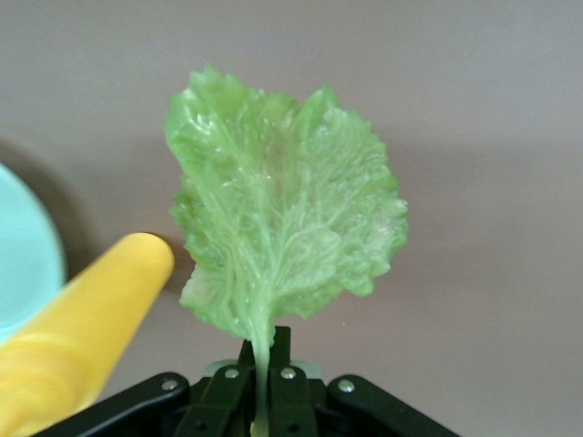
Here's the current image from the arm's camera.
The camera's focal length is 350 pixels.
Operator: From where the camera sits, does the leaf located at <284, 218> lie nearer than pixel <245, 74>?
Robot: yes
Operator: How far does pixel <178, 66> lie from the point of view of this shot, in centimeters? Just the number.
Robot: 24.3
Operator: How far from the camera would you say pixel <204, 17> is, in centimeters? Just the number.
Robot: 23.4
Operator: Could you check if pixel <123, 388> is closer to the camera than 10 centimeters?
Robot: no
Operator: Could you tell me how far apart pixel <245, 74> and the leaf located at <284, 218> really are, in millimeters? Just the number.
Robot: 151
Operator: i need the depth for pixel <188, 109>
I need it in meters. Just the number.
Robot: 0.135
